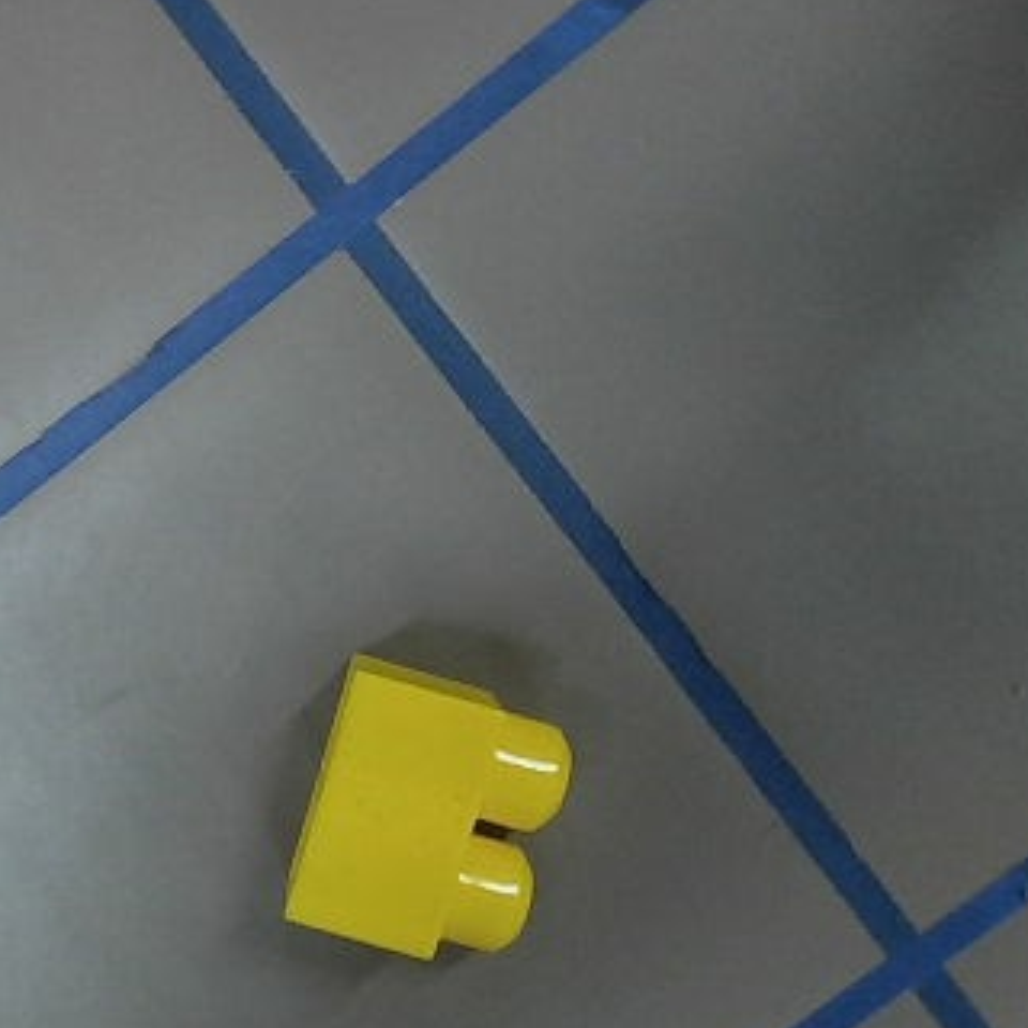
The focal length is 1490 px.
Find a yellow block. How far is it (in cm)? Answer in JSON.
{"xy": [393, 872], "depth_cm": 35.3}
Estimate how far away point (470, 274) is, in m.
0.368
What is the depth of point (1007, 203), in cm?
36.2
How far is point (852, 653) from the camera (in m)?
0.376
